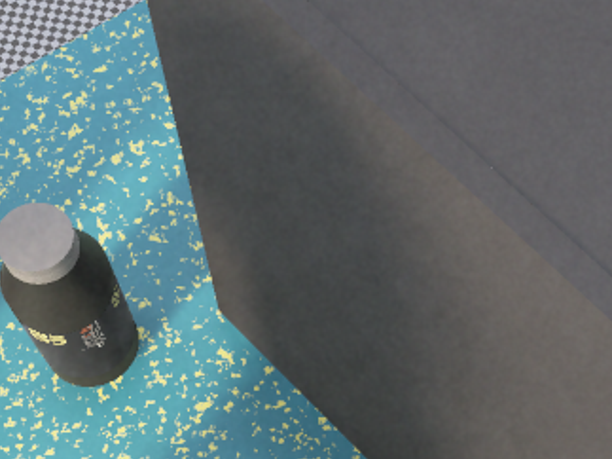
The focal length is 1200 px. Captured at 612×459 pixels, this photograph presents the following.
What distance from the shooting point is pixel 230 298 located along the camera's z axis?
577mm

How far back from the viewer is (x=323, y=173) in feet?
1.174

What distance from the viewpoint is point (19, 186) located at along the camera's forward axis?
648mm

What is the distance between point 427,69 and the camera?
0.982 ft

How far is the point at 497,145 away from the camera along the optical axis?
29.0 cm
